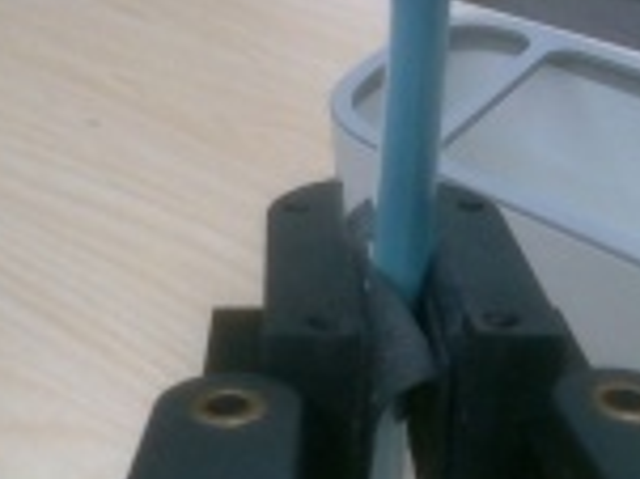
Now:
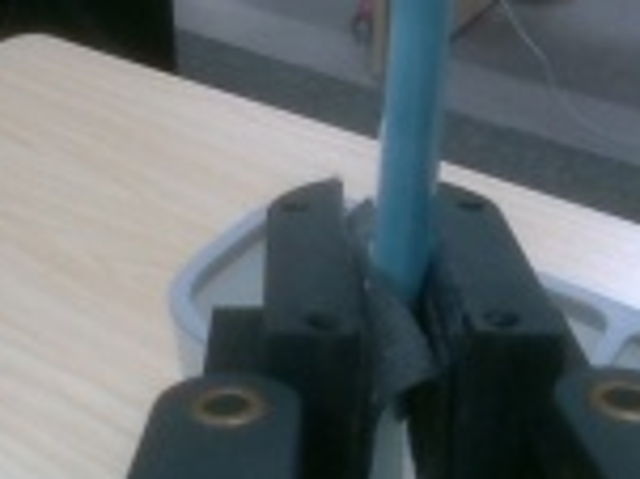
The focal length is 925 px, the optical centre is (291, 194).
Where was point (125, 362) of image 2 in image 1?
[251, 214]
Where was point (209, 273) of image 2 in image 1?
[368, 86]
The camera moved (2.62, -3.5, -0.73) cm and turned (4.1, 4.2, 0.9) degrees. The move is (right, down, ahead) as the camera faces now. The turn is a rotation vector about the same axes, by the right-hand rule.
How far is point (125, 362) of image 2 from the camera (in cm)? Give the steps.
Match in image 1: (251, 214)
Lens distortion: small
Corrected for the turn = (251, 214) rotated by (-4.1, -4.2, -0.9) degrees = (183, 282)
Disparity in y = 282 - 362 = -80 px
Pixels from centre = 282 - 194 = 88 px
Depth = (focal length * move down - pixels from centre * move ahead) / disparity = (925 * (-3.5) - 88 * (-0.73)) / (-80) = (-3237.5 - (-64.24)) / (-80) = -3173.26 / (-80) = 39.7 cm
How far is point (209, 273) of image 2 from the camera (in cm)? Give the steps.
Match in image 1: (368, 86)
Lens distortion: small
Corrected for the turn = (368, 86) rotated by (-4.1, -4.2, -0.9) degrees = (299, 152)
Disparity in y = 152 - 273 = -121 px
Pixels from centre = 152 - 194 = -42 px
Depth = (focal length * move down - pixels from centre * move ahead) / disparity = (925 * (-3.5) - (-42) * (-0.73)) / (-121) = (-3237.5 - 30.66) / (-121) = -3268.16 / (-121) = 27.0 cm
